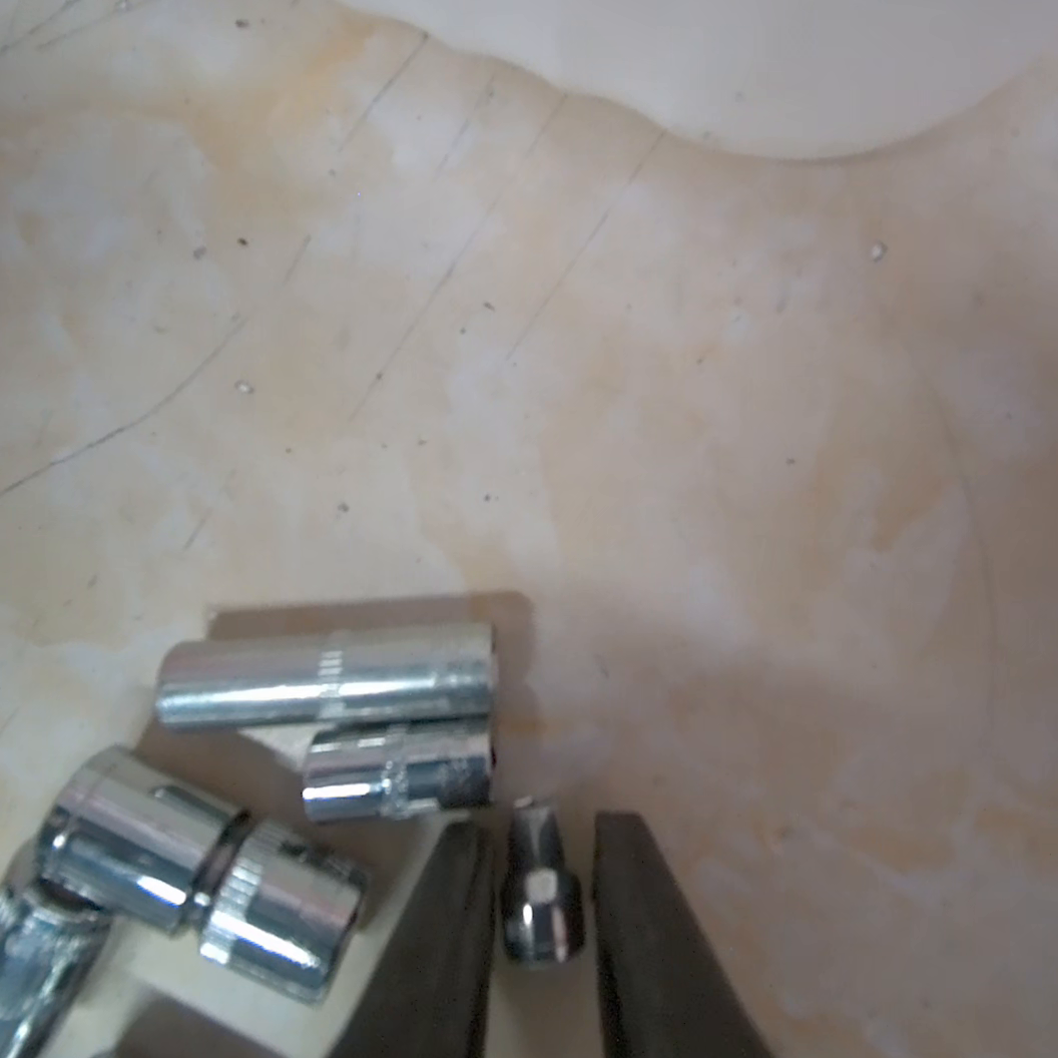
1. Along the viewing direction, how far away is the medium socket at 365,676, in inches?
approx. 3.7 inches
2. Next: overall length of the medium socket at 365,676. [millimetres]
approx. 48 millimetres
